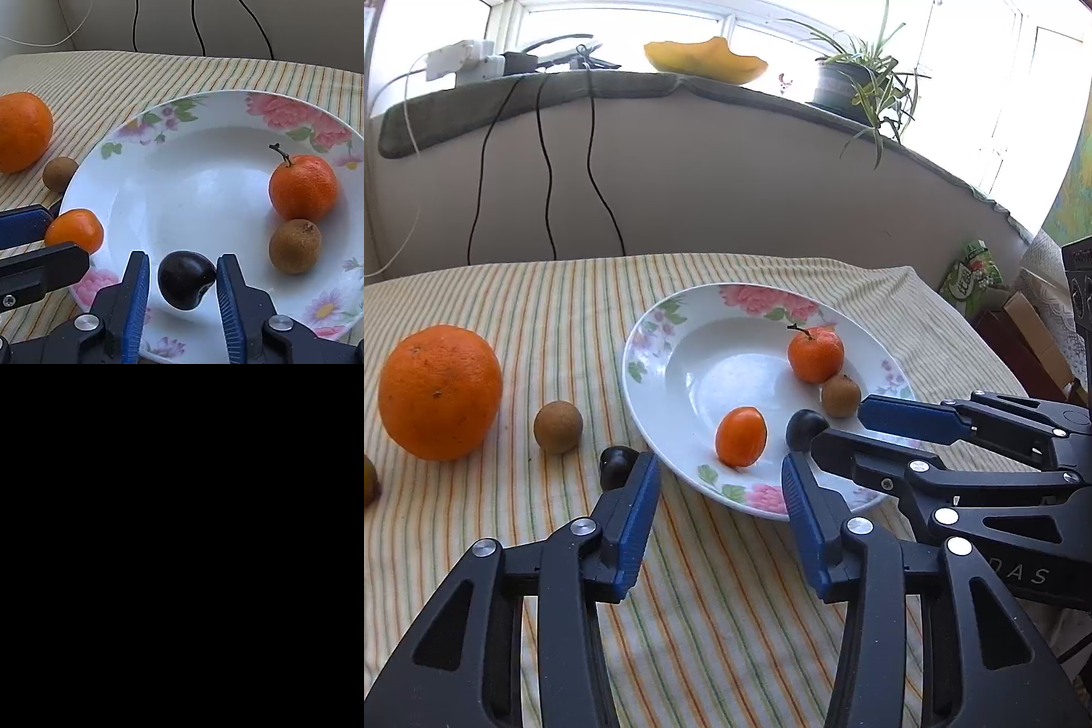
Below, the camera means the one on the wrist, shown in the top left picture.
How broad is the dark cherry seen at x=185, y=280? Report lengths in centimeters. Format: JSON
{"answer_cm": 2.1}

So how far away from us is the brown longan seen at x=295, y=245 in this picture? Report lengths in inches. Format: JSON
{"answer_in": 5.3}

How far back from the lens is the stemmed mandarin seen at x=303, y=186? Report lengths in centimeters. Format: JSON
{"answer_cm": 14.6}

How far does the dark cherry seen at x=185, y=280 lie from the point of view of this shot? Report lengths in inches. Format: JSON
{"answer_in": 4.4}

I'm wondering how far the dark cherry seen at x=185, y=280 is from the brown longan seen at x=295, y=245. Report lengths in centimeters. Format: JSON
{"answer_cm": 5.5}

